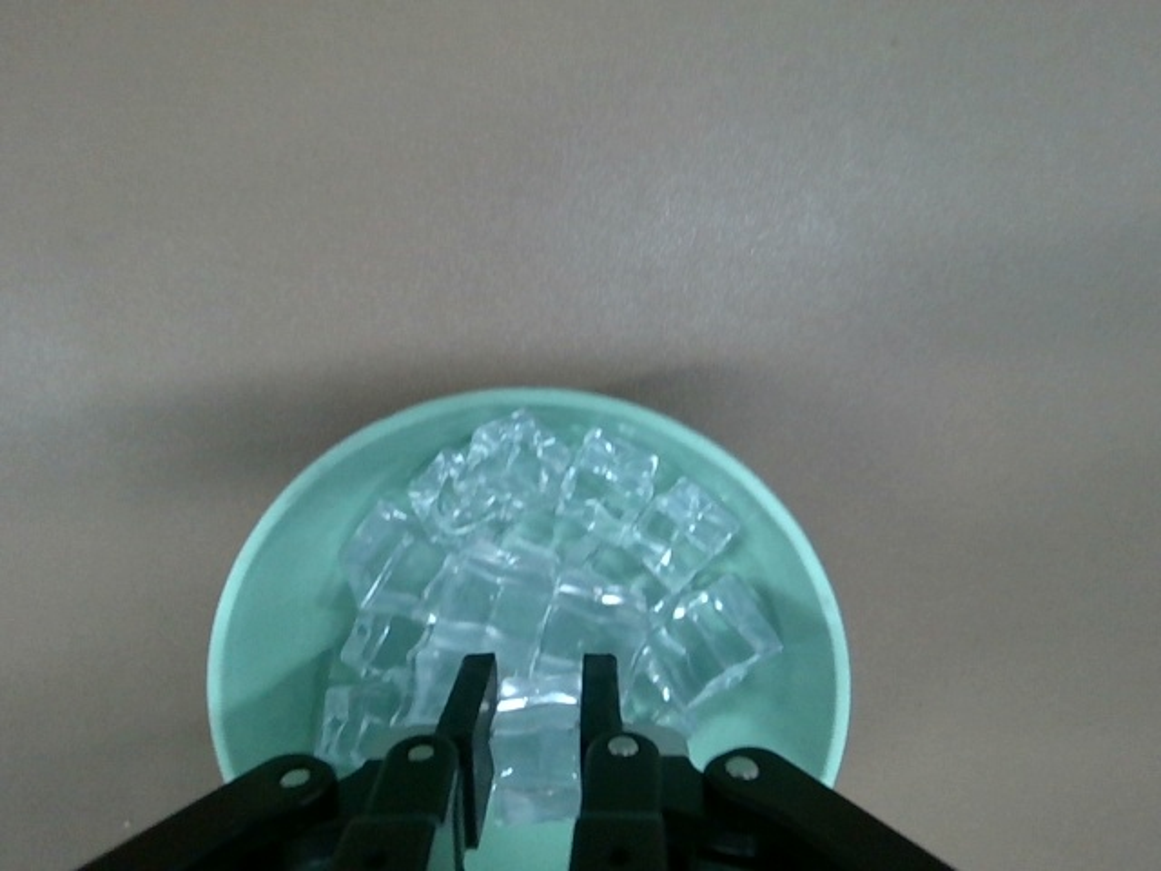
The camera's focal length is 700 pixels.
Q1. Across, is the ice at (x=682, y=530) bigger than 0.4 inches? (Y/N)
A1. Y

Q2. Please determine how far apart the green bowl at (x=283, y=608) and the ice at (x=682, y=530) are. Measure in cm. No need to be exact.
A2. 9 centimetres

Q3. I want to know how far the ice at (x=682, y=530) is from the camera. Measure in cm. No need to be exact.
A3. 16 centimetres

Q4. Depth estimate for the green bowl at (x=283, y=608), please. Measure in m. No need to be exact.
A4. 0.16 metres

